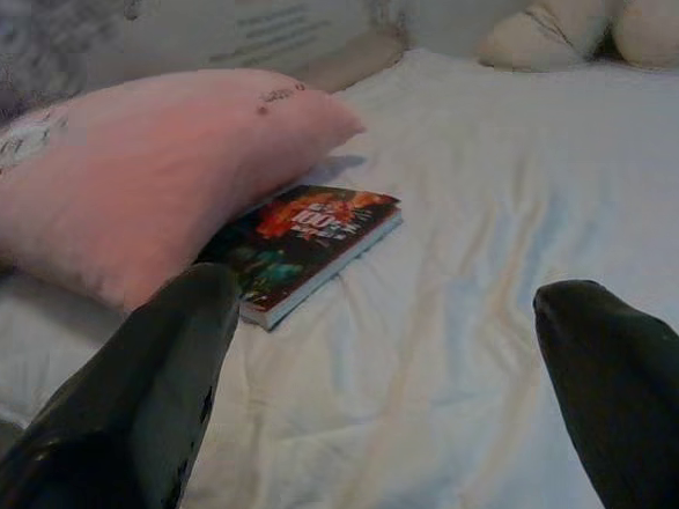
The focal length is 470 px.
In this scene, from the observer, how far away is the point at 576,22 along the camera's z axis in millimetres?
982

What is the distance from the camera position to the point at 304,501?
270 millimetres

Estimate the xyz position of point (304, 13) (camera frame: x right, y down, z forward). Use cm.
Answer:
(-6.8, -47.4, 92.9)

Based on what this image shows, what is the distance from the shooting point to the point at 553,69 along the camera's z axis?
3.288 ft

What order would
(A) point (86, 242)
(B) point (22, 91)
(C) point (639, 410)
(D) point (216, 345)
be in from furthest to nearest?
(B) point (22, 91), (A) point (86, 242), (D) point (216, 345), (C) point (639, 410)

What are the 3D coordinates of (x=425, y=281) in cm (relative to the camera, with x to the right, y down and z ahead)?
(7.3, 2.3, 39.9)

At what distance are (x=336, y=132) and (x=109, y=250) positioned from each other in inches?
12.06

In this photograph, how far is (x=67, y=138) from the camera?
42.6cm

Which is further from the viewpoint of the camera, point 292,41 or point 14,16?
point 292,41

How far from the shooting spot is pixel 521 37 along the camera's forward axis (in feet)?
3.335

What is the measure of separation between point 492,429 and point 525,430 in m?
0.019

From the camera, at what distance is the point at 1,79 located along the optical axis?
20.29 inches

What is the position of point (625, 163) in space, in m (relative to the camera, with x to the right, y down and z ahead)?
(0.353, -0.112, 0.573)

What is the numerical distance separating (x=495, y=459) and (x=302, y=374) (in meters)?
0.134

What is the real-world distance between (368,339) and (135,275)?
17.5cm

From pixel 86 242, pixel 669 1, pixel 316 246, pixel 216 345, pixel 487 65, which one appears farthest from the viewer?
pixel 487 65

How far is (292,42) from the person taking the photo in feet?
2.974

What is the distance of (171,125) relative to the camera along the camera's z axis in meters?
0.437

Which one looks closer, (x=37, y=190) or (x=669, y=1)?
(x=37, y=190)

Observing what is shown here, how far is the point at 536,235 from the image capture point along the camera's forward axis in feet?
1.458

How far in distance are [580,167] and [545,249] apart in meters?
0.210

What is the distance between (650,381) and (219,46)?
0.820 metres

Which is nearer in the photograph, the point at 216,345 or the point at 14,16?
the point at 216,345
